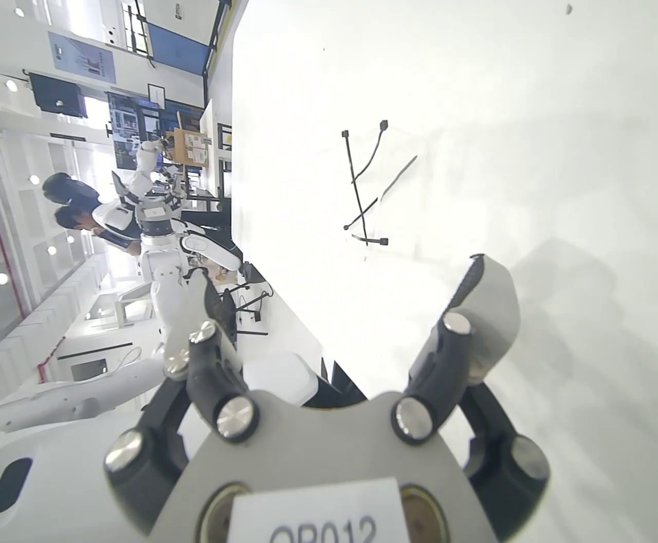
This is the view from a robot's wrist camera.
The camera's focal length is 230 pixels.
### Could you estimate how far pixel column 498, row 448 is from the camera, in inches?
2.7 inches

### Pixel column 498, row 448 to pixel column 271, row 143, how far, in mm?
503 millimeters

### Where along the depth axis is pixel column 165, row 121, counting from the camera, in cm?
384.0 centimeters

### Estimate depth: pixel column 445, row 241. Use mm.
159 millimeters

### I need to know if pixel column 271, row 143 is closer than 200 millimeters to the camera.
nope

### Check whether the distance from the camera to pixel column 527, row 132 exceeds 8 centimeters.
yep

